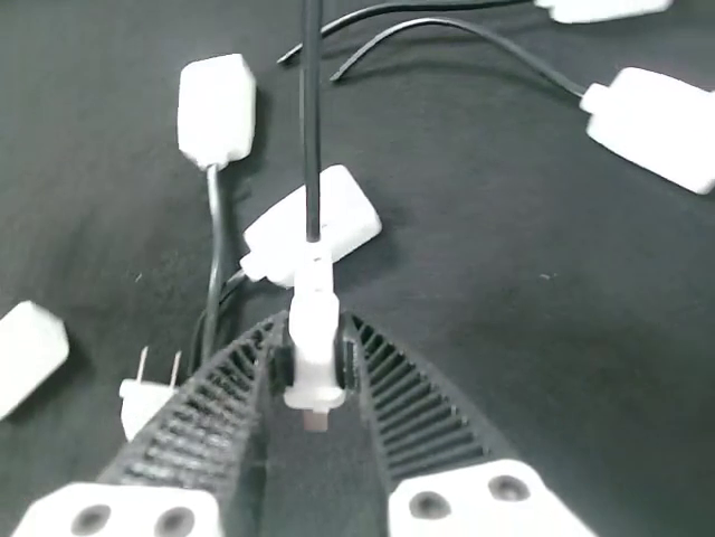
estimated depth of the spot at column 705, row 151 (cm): 17.0
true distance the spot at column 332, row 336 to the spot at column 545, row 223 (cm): 11.4
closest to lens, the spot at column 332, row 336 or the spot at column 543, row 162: spot at column 332, row 336
